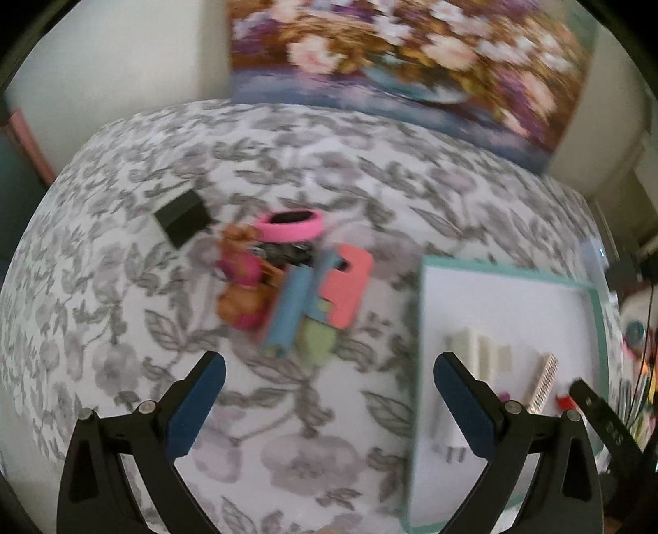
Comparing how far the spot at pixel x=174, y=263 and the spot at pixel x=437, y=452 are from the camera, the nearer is the spot at pixel x=437, y=452.
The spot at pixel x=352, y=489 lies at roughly 14.8 centimetres from the camera.
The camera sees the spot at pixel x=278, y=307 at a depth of 17.0 centimetres.
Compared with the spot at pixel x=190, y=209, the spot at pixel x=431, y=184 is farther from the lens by 6.4 centimetres.
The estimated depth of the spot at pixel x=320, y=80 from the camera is 30.3 centimetres.
